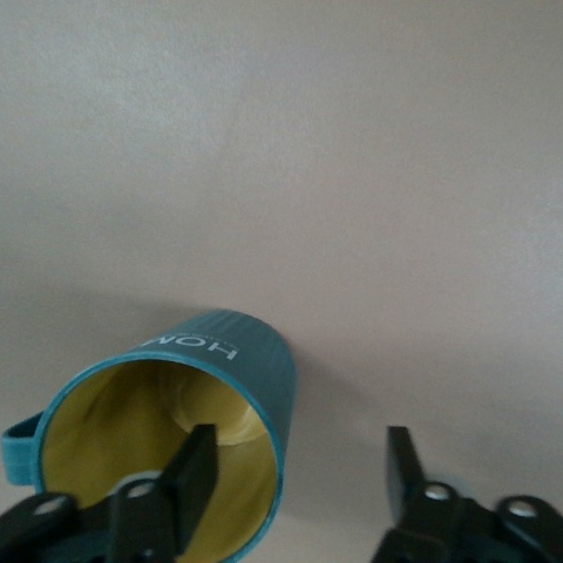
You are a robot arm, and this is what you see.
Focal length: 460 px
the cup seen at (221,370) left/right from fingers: left 0.026 m
